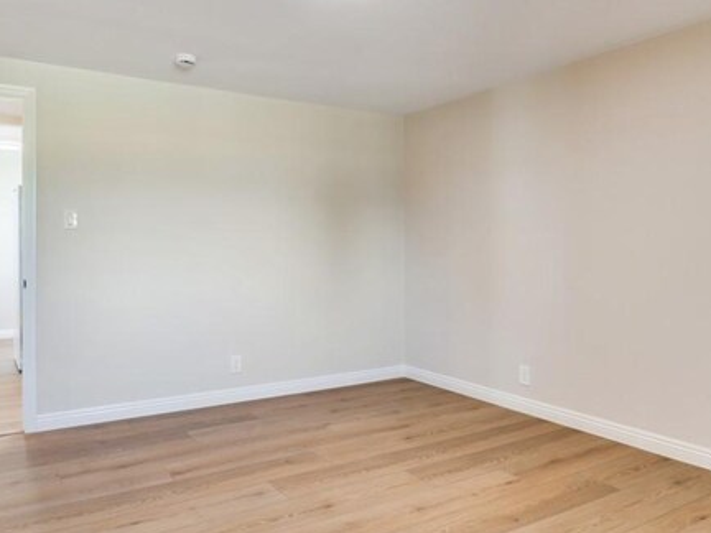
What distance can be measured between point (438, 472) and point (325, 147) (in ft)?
9.02

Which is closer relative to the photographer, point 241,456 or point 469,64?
point 241,456

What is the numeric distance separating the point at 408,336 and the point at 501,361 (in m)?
1.03

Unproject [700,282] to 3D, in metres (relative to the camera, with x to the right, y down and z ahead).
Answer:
(1.81, 0.08, 3.10)

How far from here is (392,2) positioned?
8.62ft

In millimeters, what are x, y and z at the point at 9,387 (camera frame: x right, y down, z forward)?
(-2983, 1046, 4259)

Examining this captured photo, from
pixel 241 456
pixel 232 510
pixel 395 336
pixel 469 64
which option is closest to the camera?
pixel 232 510

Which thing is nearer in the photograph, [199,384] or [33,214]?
[33,214]

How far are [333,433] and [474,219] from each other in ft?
6.59

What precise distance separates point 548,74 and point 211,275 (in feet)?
9.03

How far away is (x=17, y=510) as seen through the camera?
2.23 m

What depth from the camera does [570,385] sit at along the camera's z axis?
3724mm

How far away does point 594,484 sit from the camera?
9.27ft

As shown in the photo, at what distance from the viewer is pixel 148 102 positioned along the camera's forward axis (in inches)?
142

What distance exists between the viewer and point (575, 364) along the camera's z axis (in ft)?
12.1

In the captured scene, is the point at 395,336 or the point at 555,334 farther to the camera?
the point at 395,336

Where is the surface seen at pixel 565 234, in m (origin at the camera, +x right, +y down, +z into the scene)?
(1.36, -0.21, 3.72)

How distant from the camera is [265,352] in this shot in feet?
13.8

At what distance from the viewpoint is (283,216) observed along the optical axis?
4.29 metres

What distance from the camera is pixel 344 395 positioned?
4347 mm

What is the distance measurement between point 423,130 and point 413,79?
3.06ft

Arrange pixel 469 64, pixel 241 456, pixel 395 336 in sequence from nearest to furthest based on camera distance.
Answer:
1. pixel 241 456
2. pixel 469 64
3. pixel 395 336

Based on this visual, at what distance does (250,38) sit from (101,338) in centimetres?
218
